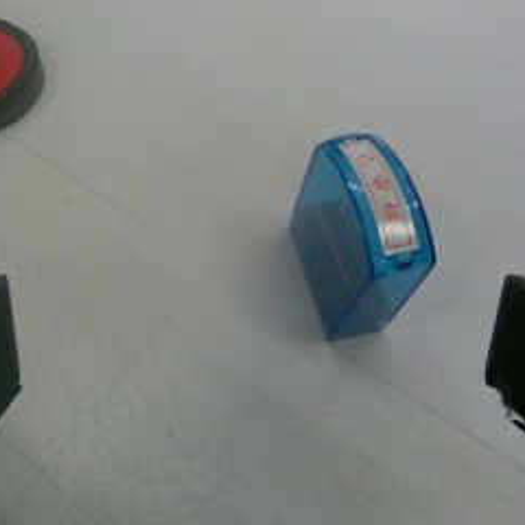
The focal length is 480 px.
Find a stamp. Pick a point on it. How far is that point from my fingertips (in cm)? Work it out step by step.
Where the fingertips would meet: pixel (244, 289), depth ~ 11.2 cm
Stamp: pixel (364, 235), depth ~ 12.7 cm
Ahead = object depth - fingertip depth = 12.7 - 11.2 = 1.5 cm
Right of the fingertips ~ 3.3 cm
Down from the fingertips ~ -1.4 cm
Straight-line distance = sqrt(ahead**2 + right**2 + down**2) = sqrt(1.5**2 + 3.3**2 + (-1.4)**2) = 3.9 cm
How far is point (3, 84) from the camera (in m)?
0.215
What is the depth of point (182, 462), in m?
0.154
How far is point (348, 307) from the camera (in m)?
0.145
